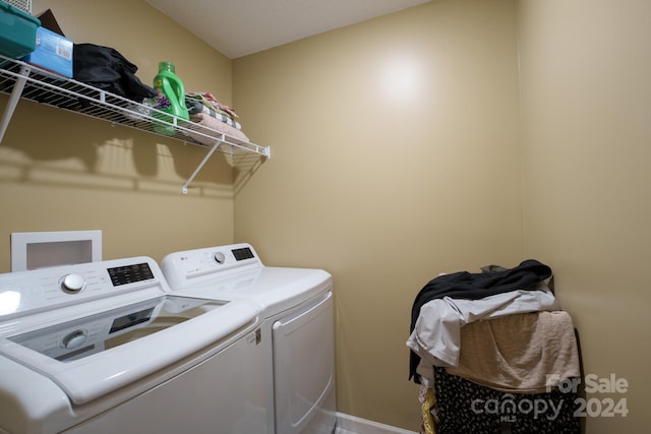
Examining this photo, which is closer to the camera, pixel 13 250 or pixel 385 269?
pixel 13 250

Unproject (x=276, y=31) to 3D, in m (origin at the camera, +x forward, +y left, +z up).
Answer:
(1.86, 0.33, 1.23)

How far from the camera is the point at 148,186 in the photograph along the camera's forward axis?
1.58 metres

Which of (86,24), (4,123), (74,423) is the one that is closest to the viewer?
(74,423)

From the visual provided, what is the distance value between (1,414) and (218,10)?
1.96m

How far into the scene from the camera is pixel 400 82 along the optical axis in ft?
5.53

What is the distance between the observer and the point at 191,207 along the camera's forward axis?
1.85 meters

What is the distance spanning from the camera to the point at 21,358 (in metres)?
0.64

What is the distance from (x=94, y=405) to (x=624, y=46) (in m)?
1.32

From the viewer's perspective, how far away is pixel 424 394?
1066 millimetres

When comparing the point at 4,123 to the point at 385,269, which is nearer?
the point at 4,123

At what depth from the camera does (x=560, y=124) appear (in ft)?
3.14

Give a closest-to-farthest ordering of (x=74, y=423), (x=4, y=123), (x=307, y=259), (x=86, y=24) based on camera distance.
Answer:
(x=74, y=423), (x=4, y=123), (x=86, y=24), (x=307, y=259)

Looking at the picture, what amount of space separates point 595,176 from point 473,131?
886 mm

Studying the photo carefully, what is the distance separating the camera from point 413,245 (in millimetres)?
1656

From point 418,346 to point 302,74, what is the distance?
1.80m

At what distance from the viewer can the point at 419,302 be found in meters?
1.15

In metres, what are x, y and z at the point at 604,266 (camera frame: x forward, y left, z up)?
(0.70, -0.70, -0.12)

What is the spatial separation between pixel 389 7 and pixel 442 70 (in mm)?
508

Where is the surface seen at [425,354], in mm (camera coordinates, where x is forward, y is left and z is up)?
(995, -354, -485)

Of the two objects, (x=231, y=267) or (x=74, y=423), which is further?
(x=231, y=267)

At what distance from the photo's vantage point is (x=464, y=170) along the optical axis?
5.10 ft

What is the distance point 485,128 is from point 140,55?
75.3 inches
